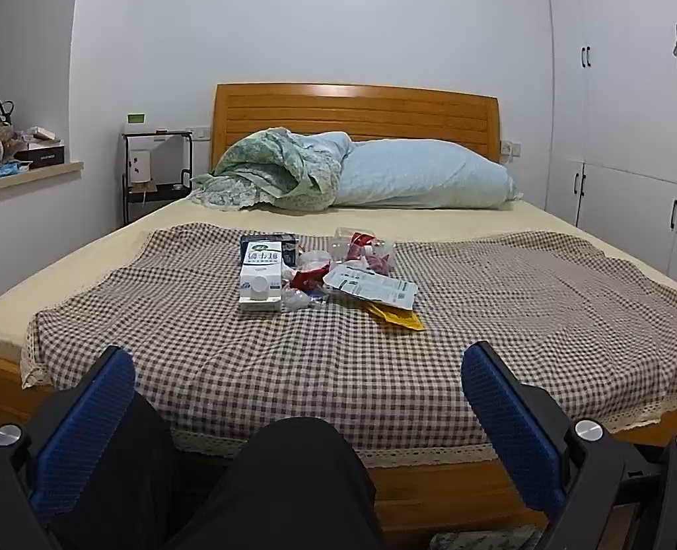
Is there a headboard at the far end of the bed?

Yes, there is a wooden headboard against the wall.

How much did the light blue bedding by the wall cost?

I can't tell from the photo what the bedding cost.

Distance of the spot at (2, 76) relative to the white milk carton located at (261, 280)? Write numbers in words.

two hundred twelve centimetres

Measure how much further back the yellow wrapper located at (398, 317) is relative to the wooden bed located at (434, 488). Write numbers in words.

fifteen centimetres

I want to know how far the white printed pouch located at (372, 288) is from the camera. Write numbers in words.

seventy-six centimetres

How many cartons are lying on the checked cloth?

One white carton.

